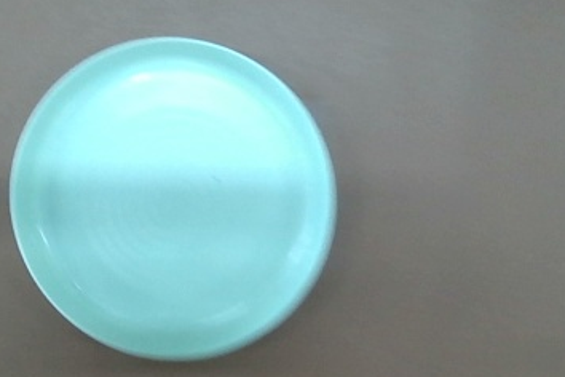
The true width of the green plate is nineteen centimetres.
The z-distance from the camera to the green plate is thirty-seven centimetres.
